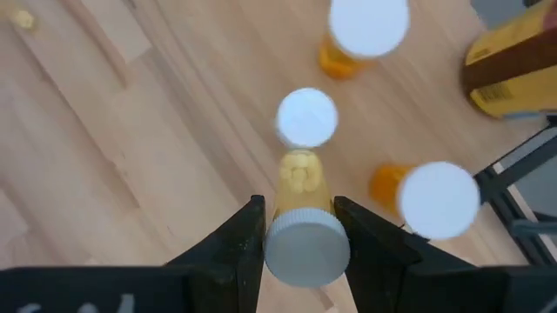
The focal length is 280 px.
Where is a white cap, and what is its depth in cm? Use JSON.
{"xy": [306, 242], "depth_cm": 8.2}
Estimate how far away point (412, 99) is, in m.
0.220
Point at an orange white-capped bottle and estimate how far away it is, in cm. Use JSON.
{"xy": [368, 22], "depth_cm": 15.2}
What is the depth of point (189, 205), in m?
0.372
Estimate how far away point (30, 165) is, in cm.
37.1
